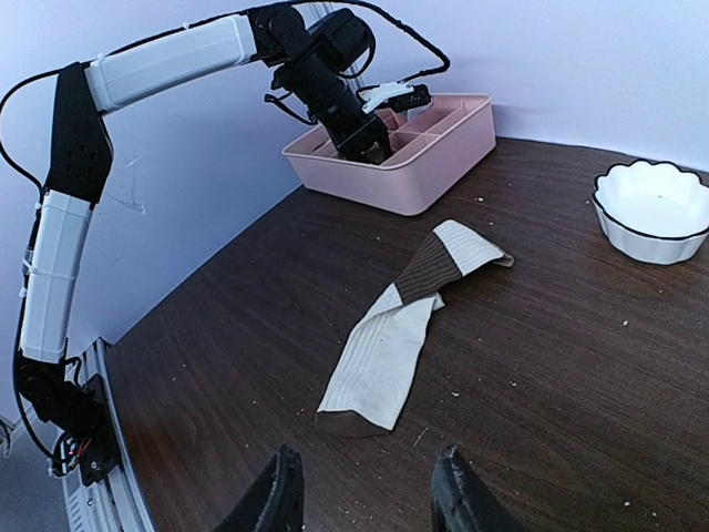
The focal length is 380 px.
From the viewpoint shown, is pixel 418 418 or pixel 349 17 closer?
pixel 418 418

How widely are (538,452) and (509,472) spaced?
0.084ft

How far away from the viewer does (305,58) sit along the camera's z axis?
1.262 ft

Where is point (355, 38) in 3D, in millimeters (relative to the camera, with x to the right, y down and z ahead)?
(-6, -281, 412)

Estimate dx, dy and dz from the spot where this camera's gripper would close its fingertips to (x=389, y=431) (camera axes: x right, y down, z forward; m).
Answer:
(0.022, 0.079, 0.185)

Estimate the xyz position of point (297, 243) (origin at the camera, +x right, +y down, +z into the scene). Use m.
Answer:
(-0.091, -0.030, 0.544)

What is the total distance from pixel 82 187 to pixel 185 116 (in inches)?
13.20

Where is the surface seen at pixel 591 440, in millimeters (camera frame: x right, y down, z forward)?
(162, 124, 210)

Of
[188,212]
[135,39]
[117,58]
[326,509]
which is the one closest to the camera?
[326,509]

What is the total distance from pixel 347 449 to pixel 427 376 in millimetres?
91

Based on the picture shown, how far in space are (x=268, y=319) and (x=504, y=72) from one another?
1.647 ft

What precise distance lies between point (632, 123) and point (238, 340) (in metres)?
0.598

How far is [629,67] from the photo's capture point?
35.7 centimetres

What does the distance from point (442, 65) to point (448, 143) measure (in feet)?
0.740

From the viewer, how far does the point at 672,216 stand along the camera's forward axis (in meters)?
0.300

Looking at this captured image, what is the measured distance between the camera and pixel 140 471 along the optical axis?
0.320 meters

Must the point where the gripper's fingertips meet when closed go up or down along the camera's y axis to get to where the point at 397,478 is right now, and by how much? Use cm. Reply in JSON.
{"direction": "down", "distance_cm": 10.4}

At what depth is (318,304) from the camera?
42.7 centimetres

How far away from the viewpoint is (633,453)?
187 mm

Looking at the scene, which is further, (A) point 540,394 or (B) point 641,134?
(B) point 641,134

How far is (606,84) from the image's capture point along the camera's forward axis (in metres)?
0.398

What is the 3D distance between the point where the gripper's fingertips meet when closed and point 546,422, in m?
0.205

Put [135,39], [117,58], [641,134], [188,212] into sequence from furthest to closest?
1. [188,212]
2. [135,39]
3. [641,134]
4. [117,58]

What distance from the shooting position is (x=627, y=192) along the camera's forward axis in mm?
341

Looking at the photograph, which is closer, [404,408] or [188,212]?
[404,408]

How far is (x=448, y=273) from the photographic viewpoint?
1.173ft

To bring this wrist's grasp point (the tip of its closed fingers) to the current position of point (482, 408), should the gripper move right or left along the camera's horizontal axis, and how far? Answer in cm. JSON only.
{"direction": "right", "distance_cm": 9.3}
